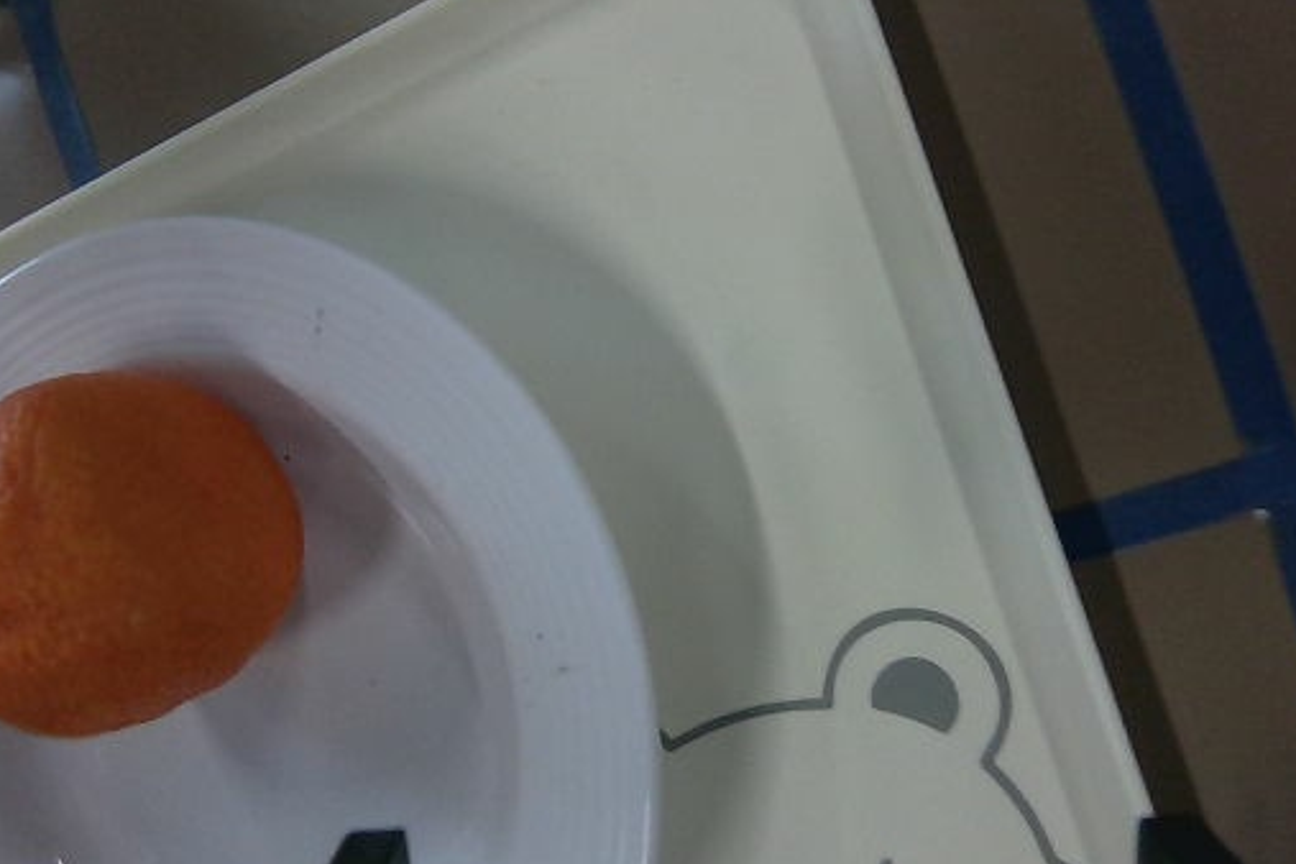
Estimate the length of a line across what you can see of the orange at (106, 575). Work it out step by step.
Actual size ≈ 6.7 cm
Edge pixels: (15, 392), (172, 706)
Size in pixels = √((172 - 15)² + (706 - 392)²) = 351 px
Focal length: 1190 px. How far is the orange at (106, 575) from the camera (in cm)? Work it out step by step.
Depth = focal length · actual size / size in pixels = 1190 · 6.7 / 351 = 22.7 cm
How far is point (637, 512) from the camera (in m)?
0.25
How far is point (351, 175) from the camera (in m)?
0.28
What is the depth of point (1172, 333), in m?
0.22
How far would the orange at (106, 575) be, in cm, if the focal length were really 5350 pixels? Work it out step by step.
Depth = focal length · actual size / size in pixels = 5350 · 6.7 / 351 = 102.1 cm
